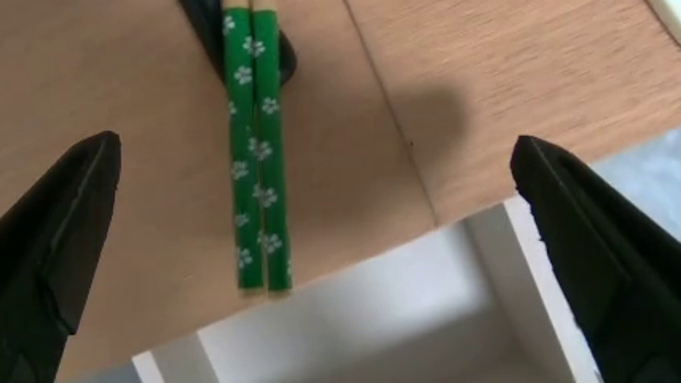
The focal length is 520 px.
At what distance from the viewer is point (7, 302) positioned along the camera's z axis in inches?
2.79

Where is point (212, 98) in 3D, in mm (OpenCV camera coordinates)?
(-40, -29, 159)

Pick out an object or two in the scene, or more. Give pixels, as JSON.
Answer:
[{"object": "chopsticks", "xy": [257, 147]}]

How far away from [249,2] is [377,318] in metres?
0.498

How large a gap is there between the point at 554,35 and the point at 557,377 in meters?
0.440

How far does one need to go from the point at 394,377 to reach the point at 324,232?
47.9cm

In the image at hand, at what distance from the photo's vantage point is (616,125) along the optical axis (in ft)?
0.577

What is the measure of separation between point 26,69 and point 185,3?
0.056 m

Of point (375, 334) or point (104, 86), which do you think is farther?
point (375, 334)

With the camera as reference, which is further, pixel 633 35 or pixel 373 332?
pixel 373 332

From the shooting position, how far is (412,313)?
599mm

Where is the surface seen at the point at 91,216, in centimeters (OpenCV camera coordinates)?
(-4.9, 0.5, 9.9)

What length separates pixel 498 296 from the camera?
597 mm

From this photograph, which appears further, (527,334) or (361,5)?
(527,334)

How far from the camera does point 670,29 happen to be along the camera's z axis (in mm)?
167

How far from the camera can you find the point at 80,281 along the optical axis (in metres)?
0.094

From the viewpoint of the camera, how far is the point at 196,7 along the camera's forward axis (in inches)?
5.75

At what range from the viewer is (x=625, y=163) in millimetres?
1000
